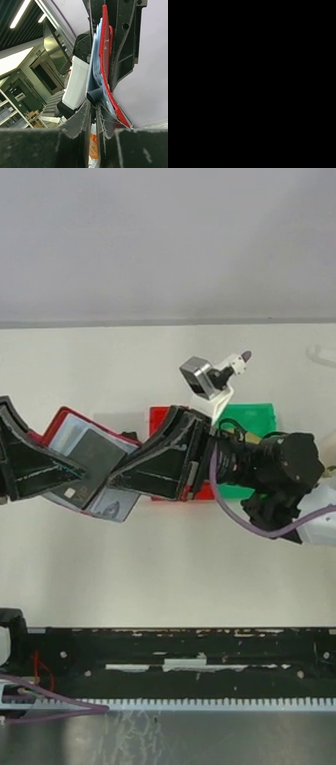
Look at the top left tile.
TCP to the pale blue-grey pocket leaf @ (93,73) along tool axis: 0.6 inches.
